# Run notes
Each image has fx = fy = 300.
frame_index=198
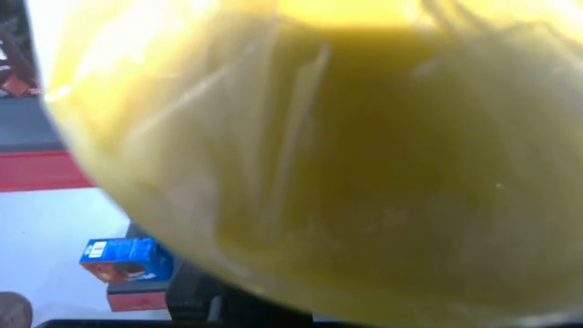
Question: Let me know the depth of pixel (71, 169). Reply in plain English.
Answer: Around 28.2 cm.

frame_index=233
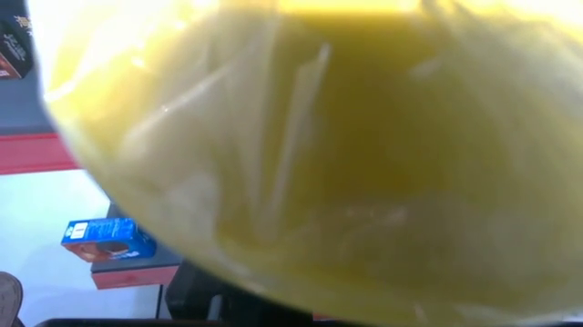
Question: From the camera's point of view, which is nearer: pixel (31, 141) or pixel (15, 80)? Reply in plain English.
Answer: Should be pixel (31, 141).

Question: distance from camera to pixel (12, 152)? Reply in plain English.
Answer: Roughly 28.1 cm.

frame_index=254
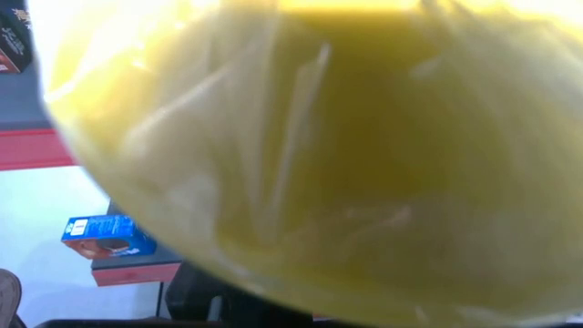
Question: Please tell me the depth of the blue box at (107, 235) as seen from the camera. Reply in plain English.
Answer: It's roughly 55.7 cm from the lens.

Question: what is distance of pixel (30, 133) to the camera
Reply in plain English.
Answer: Pixel (30, 133) sits about 27.3 cm away.

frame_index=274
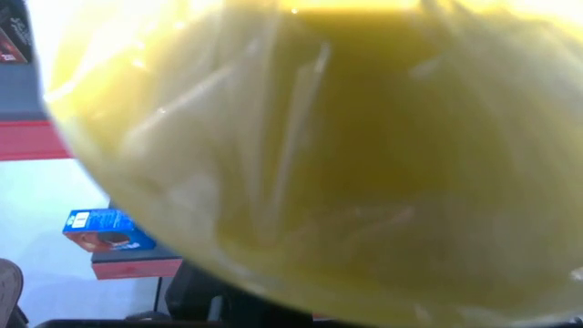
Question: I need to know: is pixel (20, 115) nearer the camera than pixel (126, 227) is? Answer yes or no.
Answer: Yes.

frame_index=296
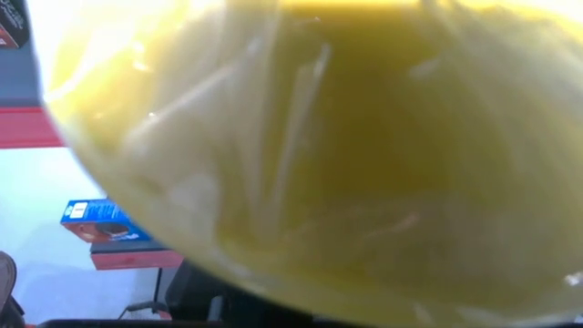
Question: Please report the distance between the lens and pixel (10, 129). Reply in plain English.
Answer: I'd estimate 27.1 cm.

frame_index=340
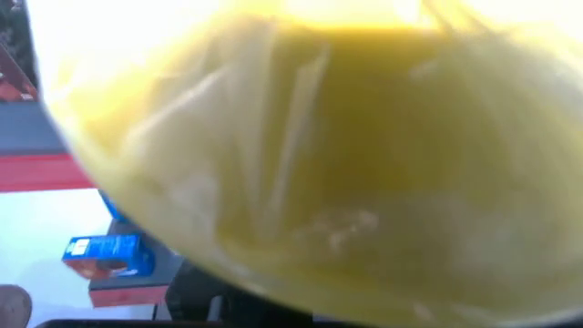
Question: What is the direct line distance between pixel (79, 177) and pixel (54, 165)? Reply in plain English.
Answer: Approximately 2.5 cm.

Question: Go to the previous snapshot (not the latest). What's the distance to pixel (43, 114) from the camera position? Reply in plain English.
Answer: The depth is 26.4 cm.

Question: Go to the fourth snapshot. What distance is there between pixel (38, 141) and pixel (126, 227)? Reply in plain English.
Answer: Estimated: 31.6 cm.

